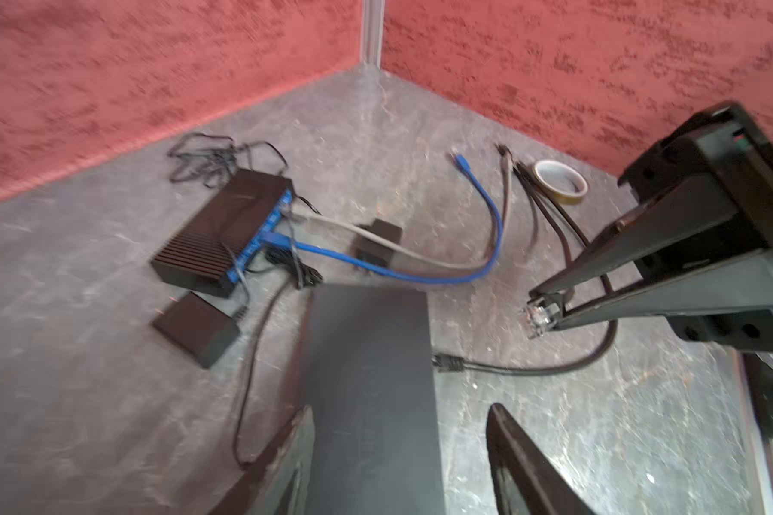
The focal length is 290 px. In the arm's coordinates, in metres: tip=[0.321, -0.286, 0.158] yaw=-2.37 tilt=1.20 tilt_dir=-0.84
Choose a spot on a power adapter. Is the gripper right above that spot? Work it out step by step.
Power adapter: pixel (192, 322)
Where the gripper would land: (372, 478)
Offset right in the image ≈ -0.146 m
Offset up in the image ≈ 0.090 m
Image right, in the arm's axes = (cos(yaw), sin(yaw)) = (cos(-2.37), sin(-2.37)) = (-0.717, -0.697)
Image up, in the arm's axes = (-sin(yaw), cos(yaw)) = (0.697, -0.717)
Move = offset right × image right + offset up × image up = -0.146 × (-0.717, -0.697) + 0.090 × (0.697, -0.717) = (0.167, 0.037) m
Target = tip + move = (0.321, -0.286) + (0.167, 0.037) = (0.488, -0.249) m
Distance to move = √(0.167² + 0.037²) = 0.171 m
Lined up (within 0.02 m)? 0.171 ≥ 0.02, so no
